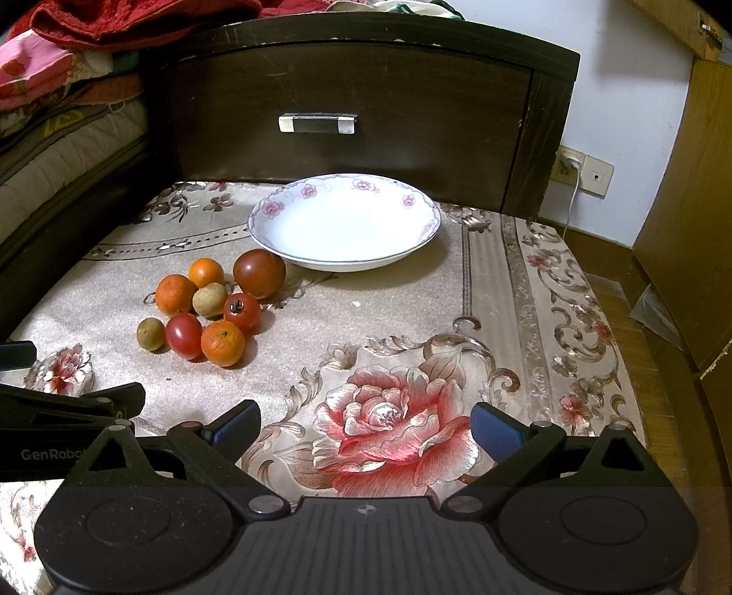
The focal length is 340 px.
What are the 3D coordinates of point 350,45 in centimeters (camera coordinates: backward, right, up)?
(-26.7, -1.9, 29.0)

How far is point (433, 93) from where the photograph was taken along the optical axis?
293 millimetres

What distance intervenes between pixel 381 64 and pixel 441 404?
1.083 ft

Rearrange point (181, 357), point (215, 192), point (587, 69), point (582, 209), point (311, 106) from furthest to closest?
point (582, 209) > point (587, 69) > point (215, 192) > point (311, 106) > point (181, 357)

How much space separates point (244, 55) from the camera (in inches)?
11.16

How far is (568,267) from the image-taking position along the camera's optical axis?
311mm

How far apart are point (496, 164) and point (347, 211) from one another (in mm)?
177

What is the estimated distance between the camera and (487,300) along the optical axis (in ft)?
0.893

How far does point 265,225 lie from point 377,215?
118 millimetres

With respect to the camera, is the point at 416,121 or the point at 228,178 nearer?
the point at 416,121

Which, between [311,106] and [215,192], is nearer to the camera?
[311,106]

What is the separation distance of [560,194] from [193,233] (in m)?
0.763

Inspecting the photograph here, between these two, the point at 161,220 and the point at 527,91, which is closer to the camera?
the point at 527,91

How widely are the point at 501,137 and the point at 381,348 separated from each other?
0.268 m

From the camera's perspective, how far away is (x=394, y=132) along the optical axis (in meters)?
0.334

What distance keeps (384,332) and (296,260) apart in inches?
3.36

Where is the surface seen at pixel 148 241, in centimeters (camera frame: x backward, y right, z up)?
(-32.6, -25.6, 9.4)

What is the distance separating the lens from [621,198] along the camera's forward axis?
631 mm

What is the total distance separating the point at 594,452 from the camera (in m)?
0.065

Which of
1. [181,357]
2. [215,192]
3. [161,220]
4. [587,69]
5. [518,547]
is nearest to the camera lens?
[518,547]

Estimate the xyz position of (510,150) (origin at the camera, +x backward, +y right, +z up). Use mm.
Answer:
(-317, 156, 189)

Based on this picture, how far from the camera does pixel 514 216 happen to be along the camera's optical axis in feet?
1.211

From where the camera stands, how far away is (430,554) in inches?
1.68
